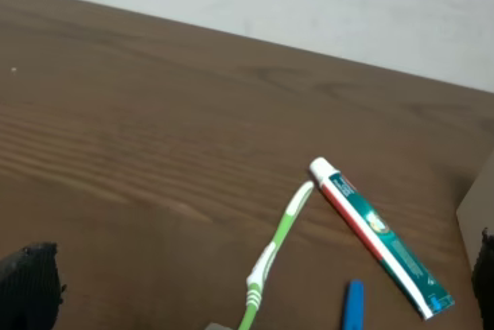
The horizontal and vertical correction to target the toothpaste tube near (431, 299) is 11.5 cm right and 17.0 cm down.
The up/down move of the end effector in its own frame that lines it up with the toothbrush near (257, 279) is 14.8 cm down.
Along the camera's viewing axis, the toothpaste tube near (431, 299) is 28.9 cm out.
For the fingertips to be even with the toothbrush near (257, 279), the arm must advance 13.0 cm.
